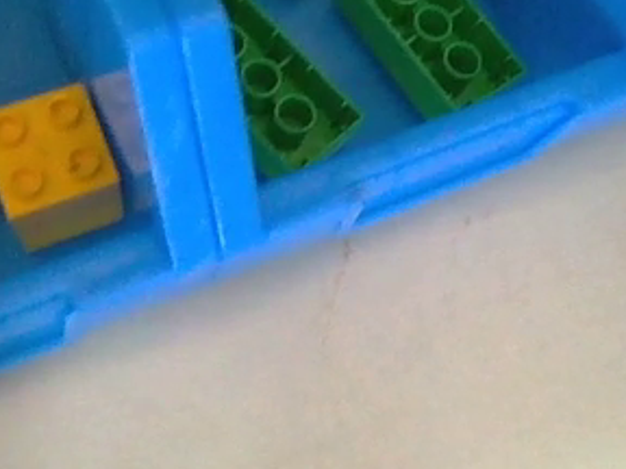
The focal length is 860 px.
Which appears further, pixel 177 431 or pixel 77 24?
pixel 177 431

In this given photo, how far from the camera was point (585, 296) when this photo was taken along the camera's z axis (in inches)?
11.67

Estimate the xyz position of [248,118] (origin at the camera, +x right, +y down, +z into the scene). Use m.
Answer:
(-0.020, -0.037, 0.268)

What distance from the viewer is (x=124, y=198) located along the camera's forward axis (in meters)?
0.250

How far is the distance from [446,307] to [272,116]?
0.279ft

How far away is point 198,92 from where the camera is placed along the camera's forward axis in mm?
181

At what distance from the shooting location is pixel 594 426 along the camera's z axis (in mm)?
284

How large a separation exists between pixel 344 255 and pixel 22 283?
11.2cm

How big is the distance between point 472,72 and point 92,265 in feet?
0.474

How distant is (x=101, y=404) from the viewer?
25.6 centimetres

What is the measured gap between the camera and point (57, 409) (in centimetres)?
25.3

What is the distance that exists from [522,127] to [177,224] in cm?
10.9

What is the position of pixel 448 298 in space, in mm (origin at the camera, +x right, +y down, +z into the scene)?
(45, 21, 286)

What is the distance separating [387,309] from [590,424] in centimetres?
7.6

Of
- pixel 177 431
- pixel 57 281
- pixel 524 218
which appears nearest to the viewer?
pixel 57 281

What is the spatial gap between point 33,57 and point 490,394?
0.186 meters

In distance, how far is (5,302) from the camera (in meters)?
0.204

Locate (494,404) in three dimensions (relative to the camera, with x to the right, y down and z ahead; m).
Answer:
(0.058, 0.055, 0.279)

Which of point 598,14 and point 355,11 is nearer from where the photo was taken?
point 598,14

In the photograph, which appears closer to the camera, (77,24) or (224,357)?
(77,24)

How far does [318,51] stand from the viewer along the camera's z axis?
0.970 feet

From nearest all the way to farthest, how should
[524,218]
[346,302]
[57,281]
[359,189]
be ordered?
[57,281] < [359,189] < [346,302] < [524,218]

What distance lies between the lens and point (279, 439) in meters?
0.263
